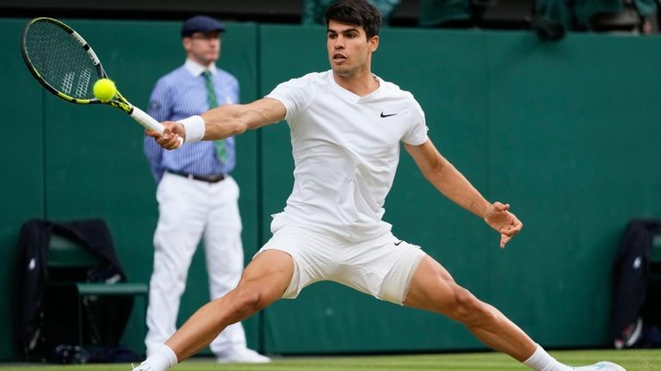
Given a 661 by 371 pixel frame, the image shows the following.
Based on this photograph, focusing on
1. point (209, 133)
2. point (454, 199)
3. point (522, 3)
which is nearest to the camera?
point (209, 133)

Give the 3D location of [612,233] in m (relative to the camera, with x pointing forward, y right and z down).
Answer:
(24.50, 2.70, 0.46)

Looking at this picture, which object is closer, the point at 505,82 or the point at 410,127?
the point at 410,127

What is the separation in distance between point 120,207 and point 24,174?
36.4 inches

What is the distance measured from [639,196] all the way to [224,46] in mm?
4451

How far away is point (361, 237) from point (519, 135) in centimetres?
1075

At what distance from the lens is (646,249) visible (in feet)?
78.2

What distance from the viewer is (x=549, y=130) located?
24.3 metres

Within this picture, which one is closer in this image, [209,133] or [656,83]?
[209,133]

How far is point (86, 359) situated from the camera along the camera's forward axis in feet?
68.4

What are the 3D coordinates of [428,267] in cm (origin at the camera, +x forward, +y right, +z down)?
(1343, 51, 43)

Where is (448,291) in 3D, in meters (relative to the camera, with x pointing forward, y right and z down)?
(13.23, 0.61, 0.55)

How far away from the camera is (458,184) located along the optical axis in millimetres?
14336

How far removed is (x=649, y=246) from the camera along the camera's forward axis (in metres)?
23.9

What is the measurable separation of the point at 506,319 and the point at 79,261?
902cm

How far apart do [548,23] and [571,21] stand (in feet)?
5.43

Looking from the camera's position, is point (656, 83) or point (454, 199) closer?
point (454, 199)

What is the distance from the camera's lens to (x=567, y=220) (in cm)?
2434

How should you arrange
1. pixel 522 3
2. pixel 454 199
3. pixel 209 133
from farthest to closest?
pixel 522 3
pixel 454 199
pixel 209 133

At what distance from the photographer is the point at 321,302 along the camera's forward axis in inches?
910

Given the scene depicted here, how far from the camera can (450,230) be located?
23.7 meters

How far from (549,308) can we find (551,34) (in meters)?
2.58

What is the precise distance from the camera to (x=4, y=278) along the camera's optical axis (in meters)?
21.9
